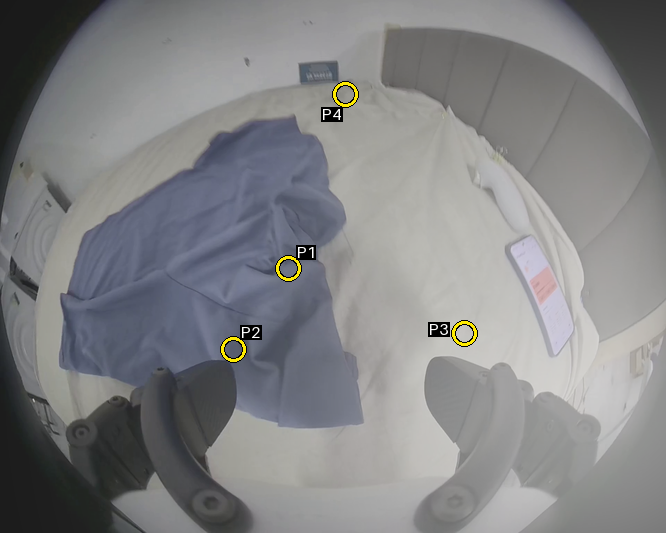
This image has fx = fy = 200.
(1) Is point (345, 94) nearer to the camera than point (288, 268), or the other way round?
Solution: point (288, 268)
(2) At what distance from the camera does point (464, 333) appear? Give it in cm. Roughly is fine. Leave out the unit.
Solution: 15
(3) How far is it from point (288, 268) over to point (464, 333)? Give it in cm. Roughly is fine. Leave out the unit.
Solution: 18
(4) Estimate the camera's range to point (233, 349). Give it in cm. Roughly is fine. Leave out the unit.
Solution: 17
